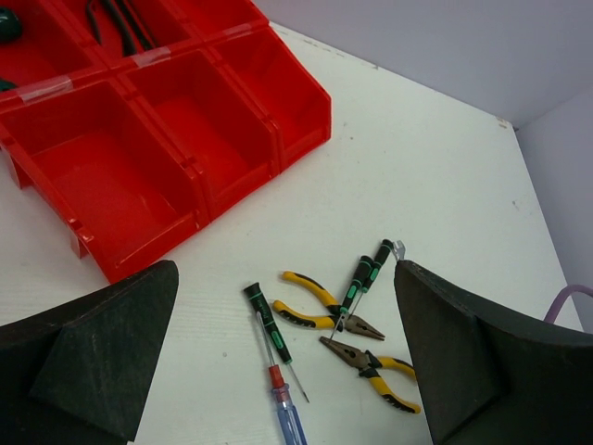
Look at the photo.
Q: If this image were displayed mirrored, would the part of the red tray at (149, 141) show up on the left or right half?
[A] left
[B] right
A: [B] right
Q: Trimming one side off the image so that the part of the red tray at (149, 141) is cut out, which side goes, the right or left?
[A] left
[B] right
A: [A] left
